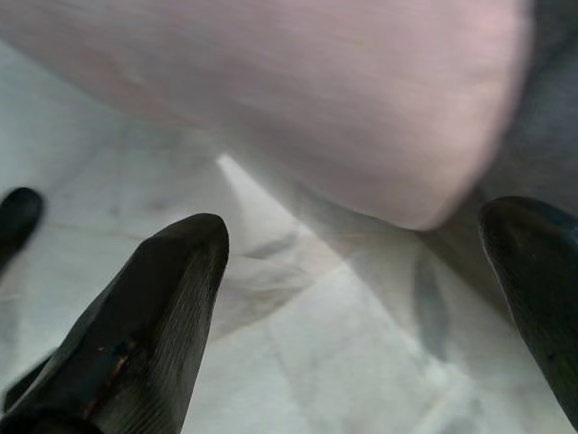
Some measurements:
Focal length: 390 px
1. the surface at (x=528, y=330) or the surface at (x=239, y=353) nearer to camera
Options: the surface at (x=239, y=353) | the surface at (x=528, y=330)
the surface at (x=528, y=330)
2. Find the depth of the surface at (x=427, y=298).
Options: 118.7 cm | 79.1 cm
79.1 cm
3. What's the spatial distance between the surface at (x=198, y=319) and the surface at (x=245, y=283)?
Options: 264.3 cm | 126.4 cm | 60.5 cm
60.5 cm
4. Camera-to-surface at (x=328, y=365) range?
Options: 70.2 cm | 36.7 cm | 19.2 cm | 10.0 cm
70.2 cm
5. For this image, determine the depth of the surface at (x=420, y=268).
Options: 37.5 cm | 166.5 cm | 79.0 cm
79.0 cm
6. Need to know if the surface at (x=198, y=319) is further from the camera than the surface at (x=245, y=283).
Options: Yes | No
No
